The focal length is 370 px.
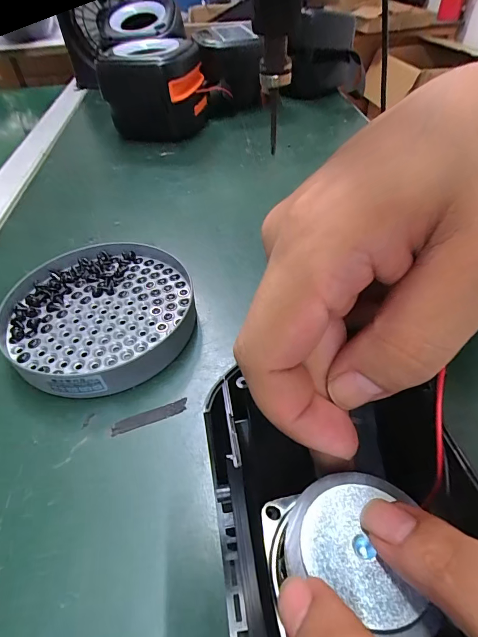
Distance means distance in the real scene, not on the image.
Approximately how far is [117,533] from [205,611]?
46 millimetres

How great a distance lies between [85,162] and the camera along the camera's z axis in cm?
41.4

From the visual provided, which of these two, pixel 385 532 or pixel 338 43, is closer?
pixel 385 532

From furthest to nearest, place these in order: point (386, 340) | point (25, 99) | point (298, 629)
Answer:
point (25, 99) → point (386, 340) → point (298, 629)

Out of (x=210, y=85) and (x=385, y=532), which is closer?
(x=385, y=532)

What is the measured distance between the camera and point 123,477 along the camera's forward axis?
17.1 centimetres

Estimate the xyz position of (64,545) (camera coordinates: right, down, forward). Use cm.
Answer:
(-7.2, 9.3, 15.2)

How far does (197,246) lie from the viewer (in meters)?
0.30

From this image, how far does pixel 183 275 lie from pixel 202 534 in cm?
15.5

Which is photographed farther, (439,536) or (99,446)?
(99,446)

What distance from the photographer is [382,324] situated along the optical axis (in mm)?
107

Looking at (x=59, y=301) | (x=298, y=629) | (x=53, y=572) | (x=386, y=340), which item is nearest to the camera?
(x=298, y=629)

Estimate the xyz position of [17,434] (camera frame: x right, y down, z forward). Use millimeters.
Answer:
(-112, 59, 187)

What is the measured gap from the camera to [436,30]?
189.2 cm

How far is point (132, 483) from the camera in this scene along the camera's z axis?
0.17 metres

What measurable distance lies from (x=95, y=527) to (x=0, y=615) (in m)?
0.04

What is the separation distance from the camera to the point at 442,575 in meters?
0.09

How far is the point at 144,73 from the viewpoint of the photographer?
392mm

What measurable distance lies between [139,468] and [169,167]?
0.32 meters

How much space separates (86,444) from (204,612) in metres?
0.09

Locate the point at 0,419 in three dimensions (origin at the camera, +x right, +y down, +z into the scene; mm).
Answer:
(-124, 53, 193)

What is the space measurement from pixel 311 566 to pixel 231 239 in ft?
0.80

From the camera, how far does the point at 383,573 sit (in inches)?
3.92
